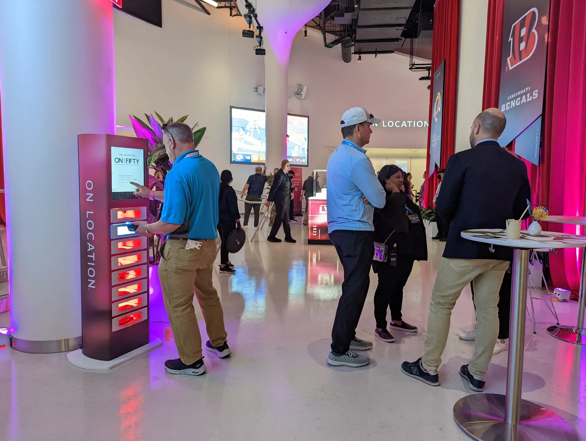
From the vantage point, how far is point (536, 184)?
15.4 ft

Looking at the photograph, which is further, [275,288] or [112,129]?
[275,288]

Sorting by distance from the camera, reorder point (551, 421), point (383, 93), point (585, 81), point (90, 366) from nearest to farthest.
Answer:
point (551, 421) → point (90, 366) → point (585, 81) → point (383, 93)

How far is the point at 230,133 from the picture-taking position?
13.0 metres

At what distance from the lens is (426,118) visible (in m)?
16.3

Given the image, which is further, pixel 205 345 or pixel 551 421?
pixel 205 345

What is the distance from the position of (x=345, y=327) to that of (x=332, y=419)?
630 mm

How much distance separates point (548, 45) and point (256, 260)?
14.8 ft

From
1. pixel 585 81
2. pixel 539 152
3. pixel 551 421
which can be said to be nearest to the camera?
pixel 551 421

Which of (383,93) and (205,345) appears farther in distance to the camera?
(383,93)

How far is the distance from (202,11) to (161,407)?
12.5 metres

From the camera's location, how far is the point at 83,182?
2.58m

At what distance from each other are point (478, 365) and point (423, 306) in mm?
1614

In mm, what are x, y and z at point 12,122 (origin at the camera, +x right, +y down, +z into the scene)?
(-1838, -639, 2637)

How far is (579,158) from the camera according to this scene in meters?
3.97

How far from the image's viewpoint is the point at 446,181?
2201mm

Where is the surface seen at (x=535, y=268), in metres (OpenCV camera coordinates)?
(2.73, 0.54, 4.54)

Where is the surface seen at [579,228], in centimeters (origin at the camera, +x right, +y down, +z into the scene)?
(287, 8, 403)

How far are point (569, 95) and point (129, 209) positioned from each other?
14.1 ft

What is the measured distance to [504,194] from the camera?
215 centimetres

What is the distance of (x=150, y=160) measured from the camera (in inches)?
130

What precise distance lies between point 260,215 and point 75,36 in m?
7.23

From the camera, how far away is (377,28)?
11.7m
